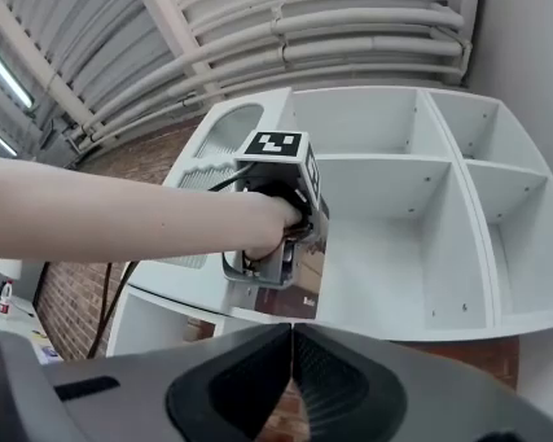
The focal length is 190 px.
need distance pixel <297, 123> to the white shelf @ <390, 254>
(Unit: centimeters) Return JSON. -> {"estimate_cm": 50.4}
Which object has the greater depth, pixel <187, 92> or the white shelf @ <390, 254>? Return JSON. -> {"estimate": "pixel <187, 92>"}
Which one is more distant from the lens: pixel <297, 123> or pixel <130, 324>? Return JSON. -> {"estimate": "pixel <297, 123>"}
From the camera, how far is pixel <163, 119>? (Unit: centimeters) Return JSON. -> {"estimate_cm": 161.0}
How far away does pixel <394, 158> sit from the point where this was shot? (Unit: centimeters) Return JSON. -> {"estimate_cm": 33.8}
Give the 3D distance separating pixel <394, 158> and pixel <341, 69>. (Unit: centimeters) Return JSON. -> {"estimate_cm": 96.9}
